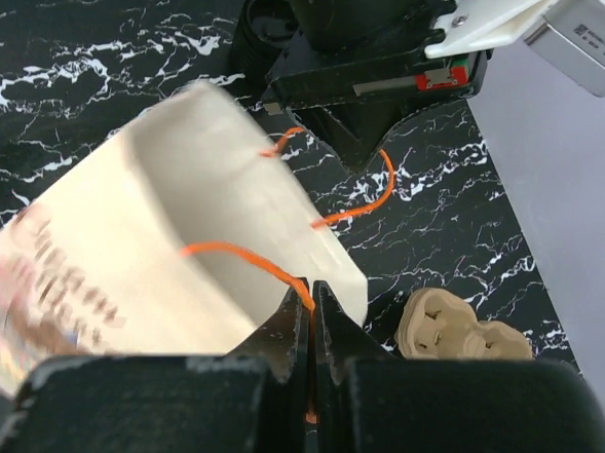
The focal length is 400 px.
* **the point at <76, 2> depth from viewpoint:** 49.9 centimetres.
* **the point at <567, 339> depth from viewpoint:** 69.0 centimetres.
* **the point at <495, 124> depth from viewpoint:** 67.1 centimetres.
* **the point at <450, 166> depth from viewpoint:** 66.3 centimetres.
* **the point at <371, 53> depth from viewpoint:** 16.2 centimetres.
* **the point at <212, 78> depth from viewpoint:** 54.3 centimetres.
